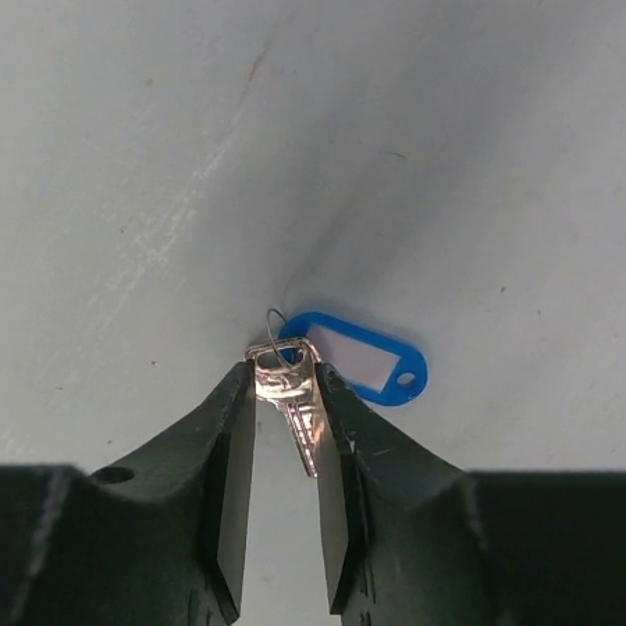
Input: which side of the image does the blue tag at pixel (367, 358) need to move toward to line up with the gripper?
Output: Left
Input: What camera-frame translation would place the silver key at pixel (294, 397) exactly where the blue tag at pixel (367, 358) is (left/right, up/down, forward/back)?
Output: 0.9 inches right, 0.5 inches up, 0.0 inches back
